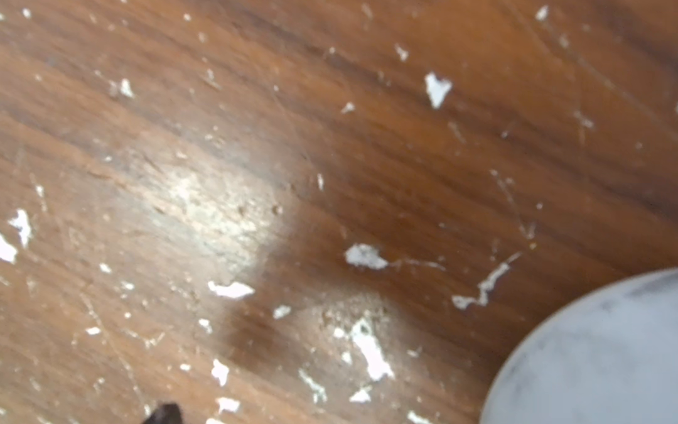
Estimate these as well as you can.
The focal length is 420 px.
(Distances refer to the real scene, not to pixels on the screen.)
How far is the point at <5, 368> from the point at <204, 316>?
7.1 cm

The point at <19, 76> is how far from the camera?
9.1 cm

How far is the point at <117, 409> from where the picture was taken?
12.3 cm

